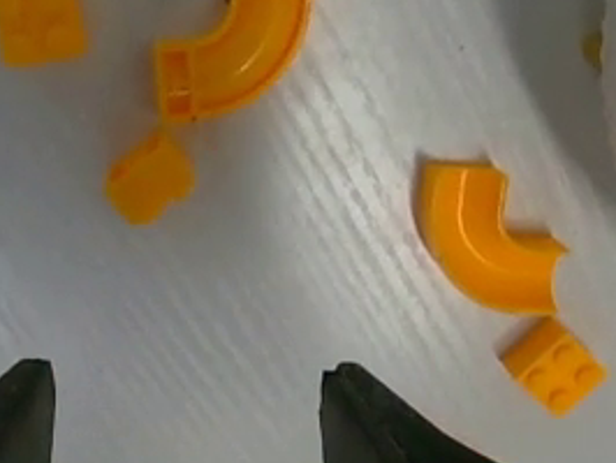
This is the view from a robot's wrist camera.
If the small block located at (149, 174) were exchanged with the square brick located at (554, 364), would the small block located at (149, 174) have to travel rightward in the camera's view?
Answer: yes
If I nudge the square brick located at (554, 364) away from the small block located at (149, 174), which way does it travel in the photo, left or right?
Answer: right
